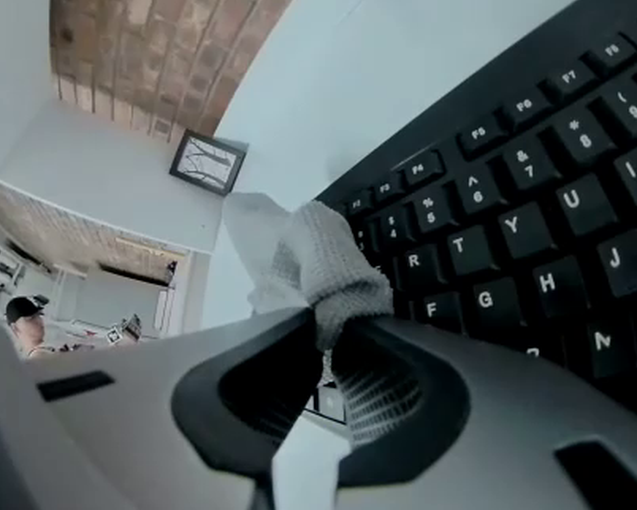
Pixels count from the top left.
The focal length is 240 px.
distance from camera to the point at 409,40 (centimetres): 14
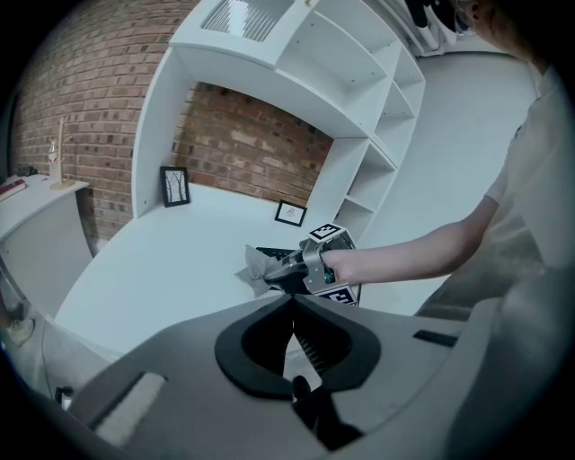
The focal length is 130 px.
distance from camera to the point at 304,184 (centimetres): 78
